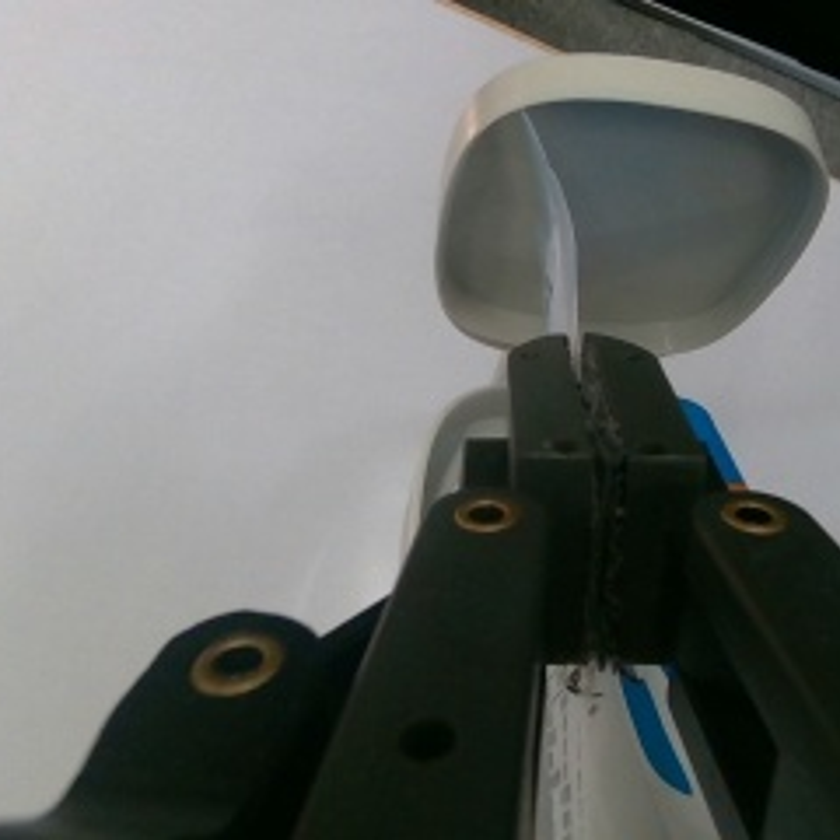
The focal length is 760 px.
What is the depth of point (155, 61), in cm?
34.4
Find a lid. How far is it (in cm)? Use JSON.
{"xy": [635, 187], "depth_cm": 14.5}
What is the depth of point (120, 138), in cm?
32.2
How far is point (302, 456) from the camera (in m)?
0.28
